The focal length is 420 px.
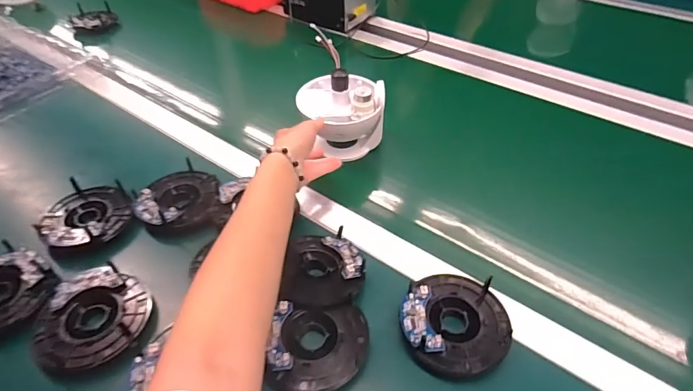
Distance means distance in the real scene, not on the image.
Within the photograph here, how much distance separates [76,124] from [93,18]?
0.320 meters

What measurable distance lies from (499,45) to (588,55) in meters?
0.516

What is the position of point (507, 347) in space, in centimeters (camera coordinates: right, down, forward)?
(14.7, 13.9, 38.1)

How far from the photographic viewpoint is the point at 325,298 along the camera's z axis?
0.413 meters

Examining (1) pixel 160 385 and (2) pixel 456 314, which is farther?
(2) pixel 456 314

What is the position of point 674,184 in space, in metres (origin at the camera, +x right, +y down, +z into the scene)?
(0.503, -0.016, 0.639)

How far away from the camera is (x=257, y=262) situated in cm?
31.4

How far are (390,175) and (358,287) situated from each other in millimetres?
485

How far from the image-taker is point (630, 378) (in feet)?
1.246

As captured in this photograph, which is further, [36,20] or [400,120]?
[36,20]

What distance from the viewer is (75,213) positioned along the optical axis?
1.634 ft

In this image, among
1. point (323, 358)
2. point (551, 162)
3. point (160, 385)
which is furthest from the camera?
point (551, 162)

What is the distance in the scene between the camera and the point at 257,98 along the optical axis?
3.760ft

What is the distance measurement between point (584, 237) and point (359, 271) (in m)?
0.519

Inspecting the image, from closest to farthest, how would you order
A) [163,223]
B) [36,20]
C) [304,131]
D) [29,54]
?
[304,131]
[163,223]
[29,54]
[36,20]

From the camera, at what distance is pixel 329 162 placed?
50.0 cm

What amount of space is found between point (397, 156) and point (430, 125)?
9.4cm

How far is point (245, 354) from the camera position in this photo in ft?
0.886

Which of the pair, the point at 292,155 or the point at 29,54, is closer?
the point at 292,155

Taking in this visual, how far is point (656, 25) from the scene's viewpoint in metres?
0.947

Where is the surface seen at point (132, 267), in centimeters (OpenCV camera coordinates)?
(-24.8, 8.3, 48.4)

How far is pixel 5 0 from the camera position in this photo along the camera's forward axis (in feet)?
3.548

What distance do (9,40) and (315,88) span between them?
73.2 centimetres
